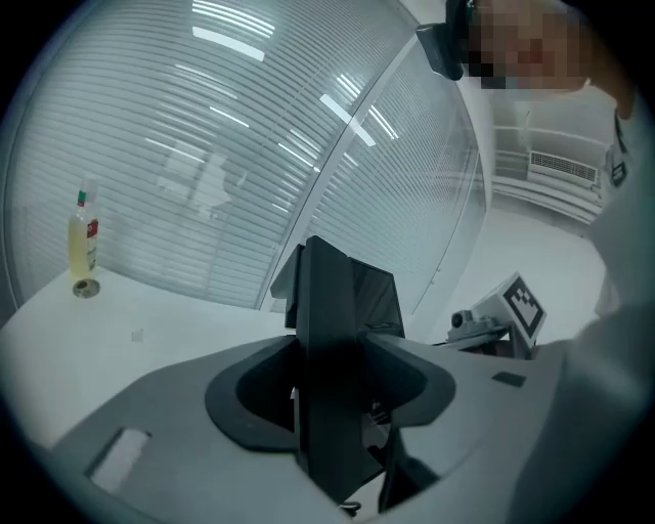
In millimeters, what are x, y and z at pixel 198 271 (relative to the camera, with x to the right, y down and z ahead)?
(-334, 26, 325)

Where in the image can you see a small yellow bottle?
[83, 242]

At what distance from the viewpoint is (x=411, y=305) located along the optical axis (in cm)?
100.3

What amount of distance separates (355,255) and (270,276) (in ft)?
1.004

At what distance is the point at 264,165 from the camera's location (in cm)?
31.9

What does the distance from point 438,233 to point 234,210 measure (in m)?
1.069

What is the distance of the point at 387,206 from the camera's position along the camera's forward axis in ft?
1.819

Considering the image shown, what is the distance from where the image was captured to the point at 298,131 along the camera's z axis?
0.320m

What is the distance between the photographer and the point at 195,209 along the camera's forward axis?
0.278 meters

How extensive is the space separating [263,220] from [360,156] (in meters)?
0.356

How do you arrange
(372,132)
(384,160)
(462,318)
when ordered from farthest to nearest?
1. (384,160)
2. (372,132)
3. (462,318)

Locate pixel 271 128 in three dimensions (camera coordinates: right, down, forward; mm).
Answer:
(-136, -318, 288)

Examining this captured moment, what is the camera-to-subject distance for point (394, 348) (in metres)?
0.077

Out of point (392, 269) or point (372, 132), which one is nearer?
point (372, 132)

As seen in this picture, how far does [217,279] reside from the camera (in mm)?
359

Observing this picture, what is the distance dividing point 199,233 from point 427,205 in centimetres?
93.1

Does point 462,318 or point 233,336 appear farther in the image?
point 233,336

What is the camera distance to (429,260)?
903 mm
